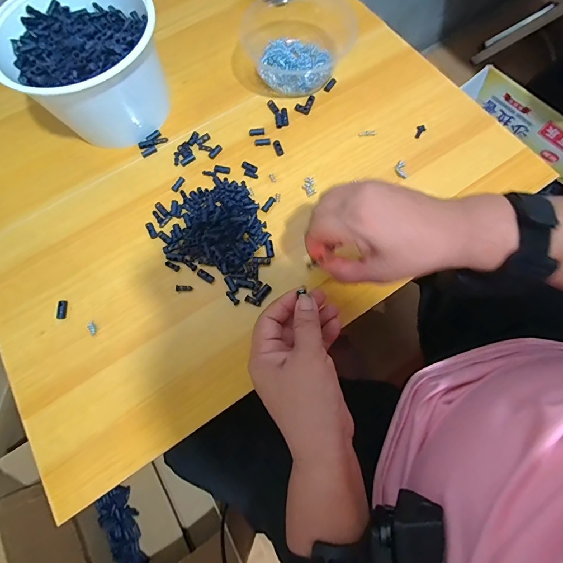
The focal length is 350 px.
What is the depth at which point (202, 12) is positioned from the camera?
19.26 inches

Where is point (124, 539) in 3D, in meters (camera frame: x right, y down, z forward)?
(-0.304, 0.495, 0.725)

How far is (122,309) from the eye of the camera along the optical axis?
14.34 inches

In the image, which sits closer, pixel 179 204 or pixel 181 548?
pixel 179 204

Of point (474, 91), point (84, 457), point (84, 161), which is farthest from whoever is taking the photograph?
point (474, 91)

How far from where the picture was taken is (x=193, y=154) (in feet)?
1.33

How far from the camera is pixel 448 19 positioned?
1.24 metres

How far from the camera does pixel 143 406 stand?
1.101 feet

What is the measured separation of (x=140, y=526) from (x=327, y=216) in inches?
30.31

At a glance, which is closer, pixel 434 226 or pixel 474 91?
pixel 434 226

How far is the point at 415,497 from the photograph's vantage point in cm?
25.0

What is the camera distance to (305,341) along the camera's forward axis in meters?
0.26

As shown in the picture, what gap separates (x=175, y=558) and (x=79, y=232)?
2.152 feet

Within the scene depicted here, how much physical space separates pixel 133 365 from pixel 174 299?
0.237ft

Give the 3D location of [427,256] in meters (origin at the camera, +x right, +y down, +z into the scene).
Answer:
(0.106, -0.020, 0.249)

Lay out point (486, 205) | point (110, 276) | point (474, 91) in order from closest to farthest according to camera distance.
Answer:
point (486, 205), point (110, 276), point (474, 91)

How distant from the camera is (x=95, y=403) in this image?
0.33 m

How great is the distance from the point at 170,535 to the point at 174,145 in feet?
2.36

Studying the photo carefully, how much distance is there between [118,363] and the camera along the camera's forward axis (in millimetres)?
346

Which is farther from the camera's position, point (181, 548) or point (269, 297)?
point (181, 548)

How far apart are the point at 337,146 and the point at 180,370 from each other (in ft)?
0.99

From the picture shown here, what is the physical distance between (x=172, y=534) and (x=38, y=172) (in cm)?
68.8

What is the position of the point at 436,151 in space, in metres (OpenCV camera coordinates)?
(0.181, -0.153, 0.389)
